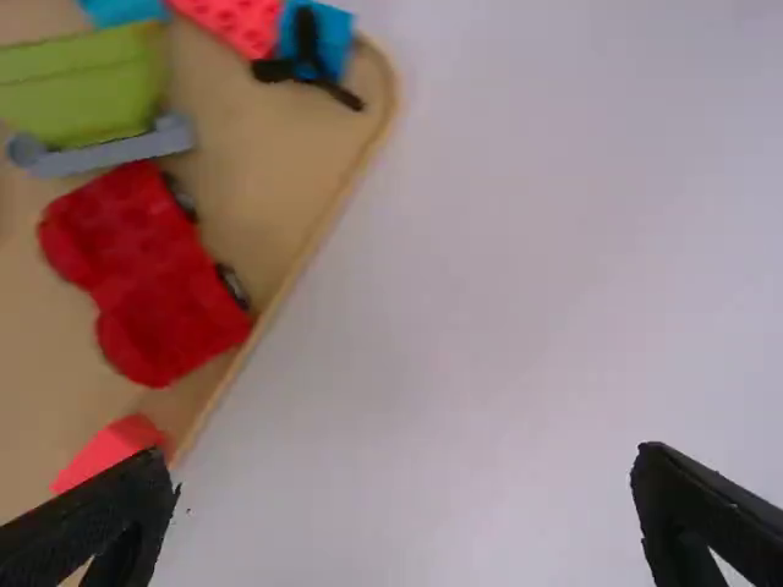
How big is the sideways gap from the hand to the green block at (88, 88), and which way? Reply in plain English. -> From here, 0.119m to the left.
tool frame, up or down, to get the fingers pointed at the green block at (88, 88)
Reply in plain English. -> Move up.
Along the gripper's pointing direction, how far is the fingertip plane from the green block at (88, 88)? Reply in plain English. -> Approximately 0.125m.
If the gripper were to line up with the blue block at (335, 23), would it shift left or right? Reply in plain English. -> left
